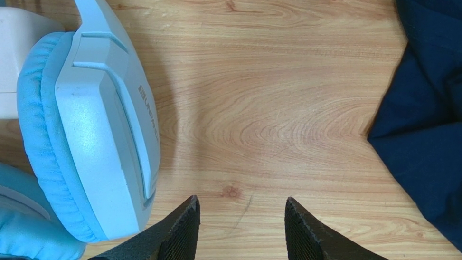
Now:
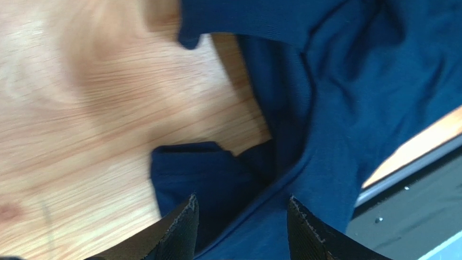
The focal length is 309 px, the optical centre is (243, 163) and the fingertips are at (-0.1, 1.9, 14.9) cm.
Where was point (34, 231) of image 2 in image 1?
[235, 211]
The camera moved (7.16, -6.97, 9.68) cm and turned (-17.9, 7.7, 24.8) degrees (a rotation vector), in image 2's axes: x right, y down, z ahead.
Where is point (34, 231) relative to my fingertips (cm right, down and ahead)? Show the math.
Match in image 1: (235, 211)
Lens distortion: small
Corrected for the turn = (235, 211) rotated by (17.9, -7.7, -24.8) degrees = (194, 125)
Shift in x = 194 − 34 = 160 px
Pixels from centre = 194 − 243 = -49 px
Depth = (focal length × move right − pixels from centre × move ahead) ÷ shift = (309 × 7.16 − (-49) × 9.68) ÷ 160 = (2212.44 − (-474.32)) ÷ 160 = 2686.76 ÷ 160 = 16.8 cm
Right of the camera = (x − centre x) × depth ÷ focal length = (34 − 243) × 16.8 ÷ 309 = -11.4 cm
Down from the camera = (y − centre y) × depth ÷ focal length = (231 − 163) × 16.8 ÷ 309 = 3.7 cm
From the fingertips = (right, down, depth) − fingertips = (-11.4, 3.7, 16.8) − (-0.1, 1.9, 14.9) = (-11.3, 1.8, 1.9) cm
Between the fingers? no
